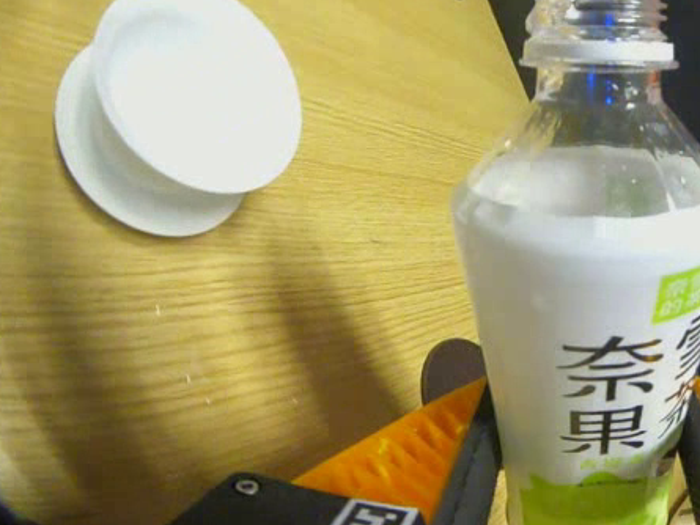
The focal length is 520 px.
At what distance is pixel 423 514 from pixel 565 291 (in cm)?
5.8

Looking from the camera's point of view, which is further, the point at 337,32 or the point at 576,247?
the point at 337,32

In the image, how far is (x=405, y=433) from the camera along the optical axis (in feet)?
0.404

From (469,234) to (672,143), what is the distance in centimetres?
4.0

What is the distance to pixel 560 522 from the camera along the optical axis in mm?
118

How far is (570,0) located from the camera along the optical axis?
7.0 centimetres

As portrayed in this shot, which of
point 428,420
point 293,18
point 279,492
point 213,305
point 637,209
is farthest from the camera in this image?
point 293,18

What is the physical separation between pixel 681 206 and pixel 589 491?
0.086 metres

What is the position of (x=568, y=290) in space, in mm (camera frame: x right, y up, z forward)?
(34, -6, 74)

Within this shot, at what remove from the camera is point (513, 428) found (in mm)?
109

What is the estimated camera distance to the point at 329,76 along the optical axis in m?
0.328

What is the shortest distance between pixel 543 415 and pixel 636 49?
8.4cm

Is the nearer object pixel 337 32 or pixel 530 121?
pixel 530 121

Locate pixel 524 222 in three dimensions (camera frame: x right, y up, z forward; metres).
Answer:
(0.027, 0.007, 0.075)

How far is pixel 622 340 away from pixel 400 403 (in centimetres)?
17.3

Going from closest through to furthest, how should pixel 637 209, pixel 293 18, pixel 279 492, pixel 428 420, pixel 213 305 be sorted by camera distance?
pixel 637 209 < pixel 279 492 < pixel 428 420 < pixel 213 305 < pixel 293 18

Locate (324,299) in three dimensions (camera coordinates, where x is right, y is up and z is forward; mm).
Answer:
(-13, -20, 241)

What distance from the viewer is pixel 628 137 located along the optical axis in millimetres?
72

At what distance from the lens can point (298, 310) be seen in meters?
0.227

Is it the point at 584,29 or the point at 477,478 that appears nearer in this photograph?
the point at 584,29

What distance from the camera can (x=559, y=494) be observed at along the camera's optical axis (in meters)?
0.111

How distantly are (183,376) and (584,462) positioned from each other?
0.444ft

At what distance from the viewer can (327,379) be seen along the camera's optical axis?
8.61 inches
